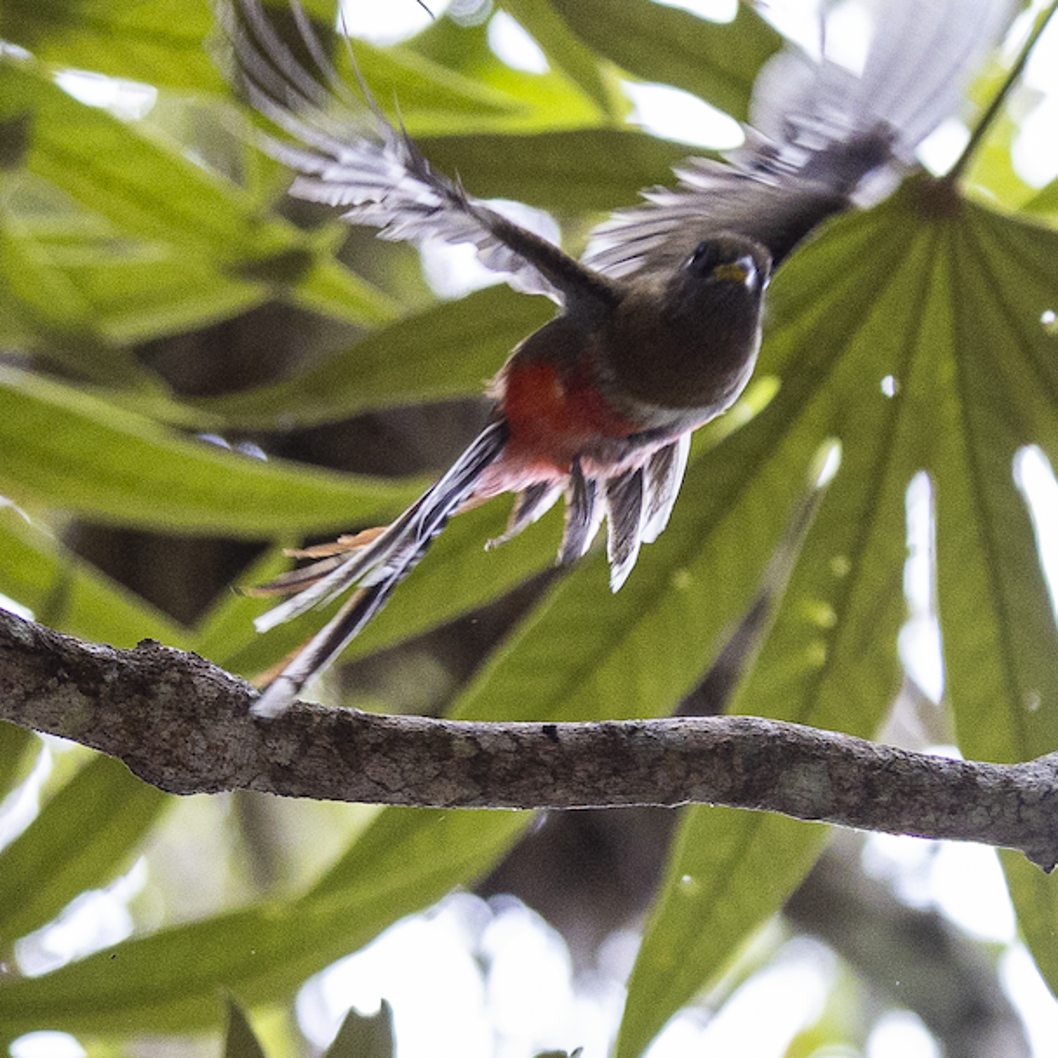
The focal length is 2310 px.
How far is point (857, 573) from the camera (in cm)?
85.8
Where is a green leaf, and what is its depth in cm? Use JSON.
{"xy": [716, 569], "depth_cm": 85.6}
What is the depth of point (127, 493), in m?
0.971
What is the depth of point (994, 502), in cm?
85.4
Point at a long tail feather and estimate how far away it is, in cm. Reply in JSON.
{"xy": [373, 569], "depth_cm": 62.4}
